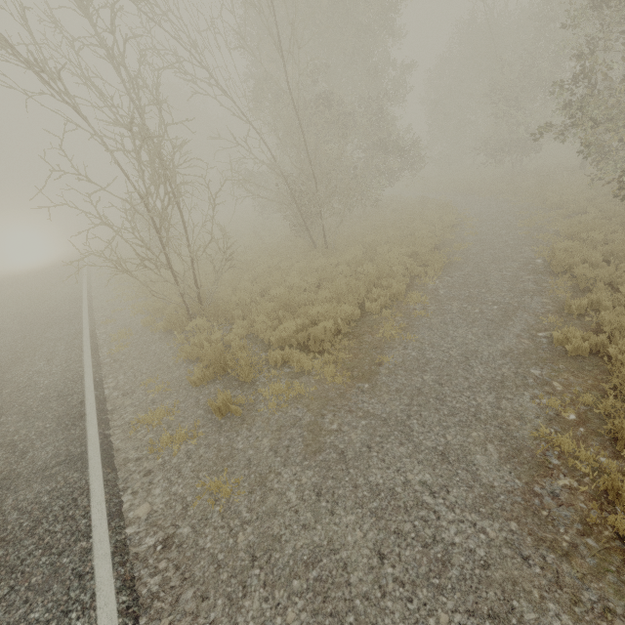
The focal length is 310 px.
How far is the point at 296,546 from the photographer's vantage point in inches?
140

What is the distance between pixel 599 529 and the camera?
3350mm

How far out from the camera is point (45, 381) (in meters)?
7.59

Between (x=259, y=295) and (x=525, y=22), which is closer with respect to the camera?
(x=259, y=295)

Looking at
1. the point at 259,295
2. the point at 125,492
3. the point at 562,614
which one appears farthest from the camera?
the point at 259,295

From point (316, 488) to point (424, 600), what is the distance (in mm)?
1591

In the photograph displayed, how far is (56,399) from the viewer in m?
6.79

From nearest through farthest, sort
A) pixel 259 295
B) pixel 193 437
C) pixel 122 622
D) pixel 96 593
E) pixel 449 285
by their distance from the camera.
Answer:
pixel 122 622
pixel 96 593
pixel 193 437
pixel 449 285
pixel 259 295

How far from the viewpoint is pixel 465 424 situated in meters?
4.85

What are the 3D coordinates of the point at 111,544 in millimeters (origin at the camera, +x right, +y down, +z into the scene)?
(-2440, 2819, 3799)

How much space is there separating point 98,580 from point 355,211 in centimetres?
2086

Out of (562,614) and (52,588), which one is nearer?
(562,614)

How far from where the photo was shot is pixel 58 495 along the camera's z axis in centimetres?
452

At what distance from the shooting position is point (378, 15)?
49.0 ft

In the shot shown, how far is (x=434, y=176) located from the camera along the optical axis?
31.8 meters

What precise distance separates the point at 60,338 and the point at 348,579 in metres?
11.0

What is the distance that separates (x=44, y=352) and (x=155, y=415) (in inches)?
234

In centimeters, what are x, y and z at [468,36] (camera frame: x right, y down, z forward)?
(1206, -2137, 2420)

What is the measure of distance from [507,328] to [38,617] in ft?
27.8

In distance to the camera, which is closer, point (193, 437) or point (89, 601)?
point (89, 601)

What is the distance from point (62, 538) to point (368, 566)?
3784 mm

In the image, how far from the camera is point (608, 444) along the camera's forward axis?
416 cm

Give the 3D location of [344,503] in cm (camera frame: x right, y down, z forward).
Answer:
(39, 238, 389)
